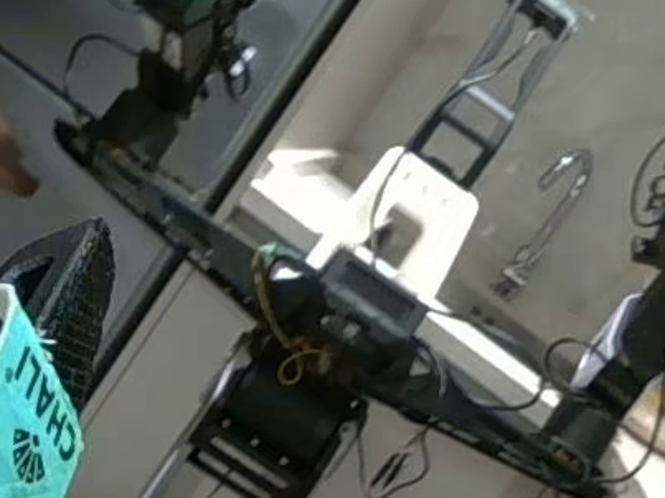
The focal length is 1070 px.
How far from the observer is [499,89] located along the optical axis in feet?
4.470

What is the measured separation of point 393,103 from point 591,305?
0.523 m

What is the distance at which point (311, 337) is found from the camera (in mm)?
1154

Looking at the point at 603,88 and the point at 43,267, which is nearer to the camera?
the point at 43,267

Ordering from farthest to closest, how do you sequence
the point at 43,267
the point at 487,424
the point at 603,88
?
1. the point at 603,88
2. the point at 487,424
3. the point at 43,267

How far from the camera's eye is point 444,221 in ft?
4.246

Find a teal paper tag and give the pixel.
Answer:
(23, 442)

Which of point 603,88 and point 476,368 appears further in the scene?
point 603,88

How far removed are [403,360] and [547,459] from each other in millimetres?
231

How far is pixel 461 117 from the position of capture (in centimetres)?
134.1

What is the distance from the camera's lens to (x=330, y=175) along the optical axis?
188.2 cm

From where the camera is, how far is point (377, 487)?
154.9cm

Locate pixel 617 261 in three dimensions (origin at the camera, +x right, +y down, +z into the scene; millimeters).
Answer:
(514, 25, 1877)

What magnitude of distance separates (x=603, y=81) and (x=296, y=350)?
3.178 feet

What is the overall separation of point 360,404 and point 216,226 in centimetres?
26.1

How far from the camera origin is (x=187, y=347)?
1.613 metres

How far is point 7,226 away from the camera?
1.579 m

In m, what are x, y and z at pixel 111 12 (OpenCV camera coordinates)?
(-0.310, -0.334, 1.566)
